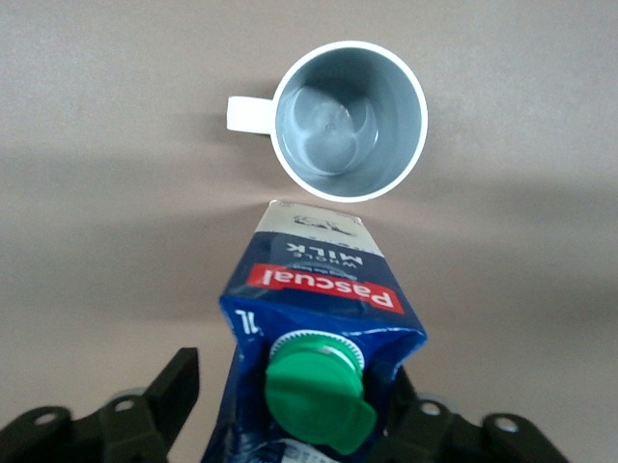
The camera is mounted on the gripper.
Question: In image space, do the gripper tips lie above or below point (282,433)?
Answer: above

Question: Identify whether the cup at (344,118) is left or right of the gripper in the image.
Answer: right

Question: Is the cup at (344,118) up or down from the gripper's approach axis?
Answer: up

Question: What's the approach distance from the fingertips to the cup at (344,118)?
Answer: 13.4 centimeters

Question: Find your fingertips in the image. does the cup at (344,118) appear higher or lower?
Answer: higher

